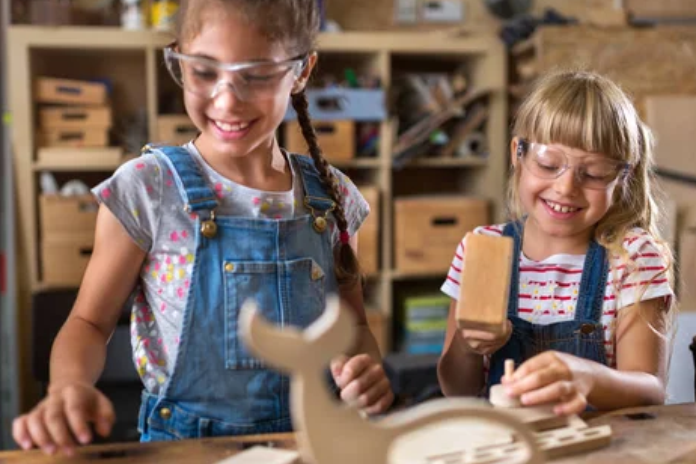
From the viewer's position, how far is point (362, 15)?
4.41 metres

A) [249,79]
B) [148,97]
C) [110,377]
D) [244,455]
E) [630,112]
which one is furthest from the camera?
[148,97]

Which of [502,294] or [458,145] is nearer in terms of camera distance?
[502,294]

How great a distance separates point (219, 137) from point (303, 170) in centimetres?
23

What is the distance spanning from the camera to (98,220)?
1.37m

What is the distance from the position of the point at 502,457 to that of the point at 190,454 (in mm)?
388

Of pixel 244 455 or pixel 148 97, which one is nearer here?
pixel 244 455

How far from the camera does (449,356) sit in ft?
5.09

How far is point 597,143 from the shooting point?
5.00 feet

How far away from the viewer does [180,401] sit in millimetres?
1370

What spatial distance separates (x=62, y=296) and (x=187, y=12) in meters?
2.33

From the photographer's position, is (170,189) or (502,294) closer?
(502,294)

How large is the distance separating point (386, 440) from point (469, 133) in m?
3.46

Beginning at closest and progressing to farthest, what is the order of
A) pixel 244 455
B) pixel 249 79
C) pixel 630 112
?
1. pixel 244 455
2. pixel 249 79
3. pixel 630 112

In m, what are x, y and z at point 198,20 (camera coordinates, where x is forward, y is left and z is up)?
(1.37, 0.23, 0.32)

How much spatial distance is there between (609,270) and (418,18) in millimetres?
3065

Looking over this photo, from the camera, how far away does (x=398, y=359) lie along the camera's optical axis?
3.65m

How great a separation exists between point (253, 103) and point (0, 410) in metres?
2.88

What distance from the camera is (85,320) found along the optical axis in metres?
1.32

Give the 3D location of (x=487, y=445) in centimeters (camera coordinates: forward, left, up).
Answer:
(96, -15, -23)

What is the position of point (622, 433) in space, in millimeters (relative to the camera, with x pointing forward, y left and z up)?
(1137, -359, -263)

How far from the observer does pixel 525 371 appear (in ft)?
3.70

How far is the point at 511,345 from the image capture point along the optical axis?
1.58 metres
